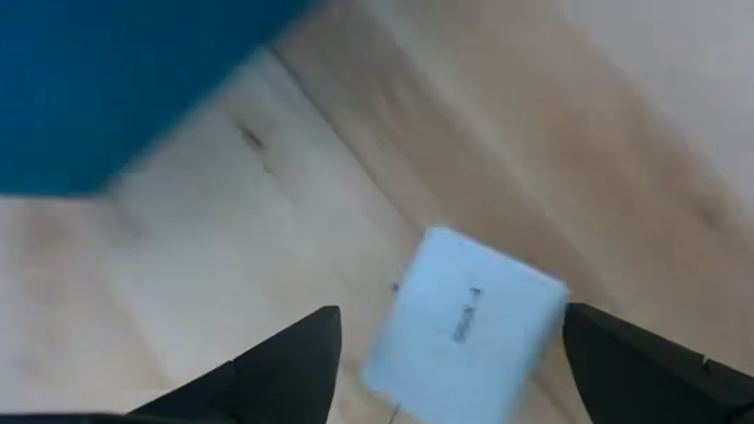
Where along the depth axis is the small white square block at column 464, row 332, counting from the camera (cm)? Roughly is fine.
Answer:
About 9 centimetres
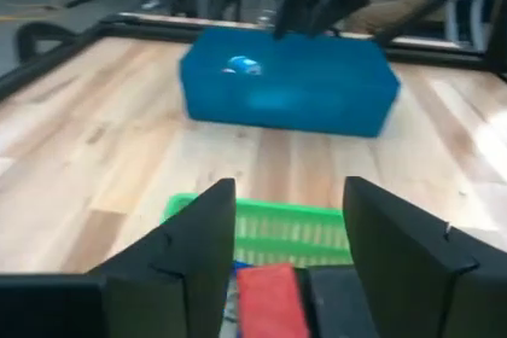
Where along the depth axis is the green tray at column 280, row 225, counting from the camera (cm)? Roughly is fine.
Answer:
About 26 centimetres
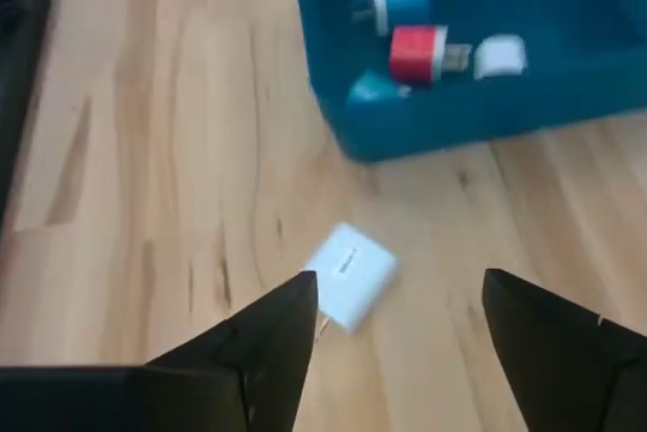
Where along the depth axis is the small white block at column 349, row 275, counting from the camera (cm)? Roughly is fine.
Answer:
About 21 centimetres
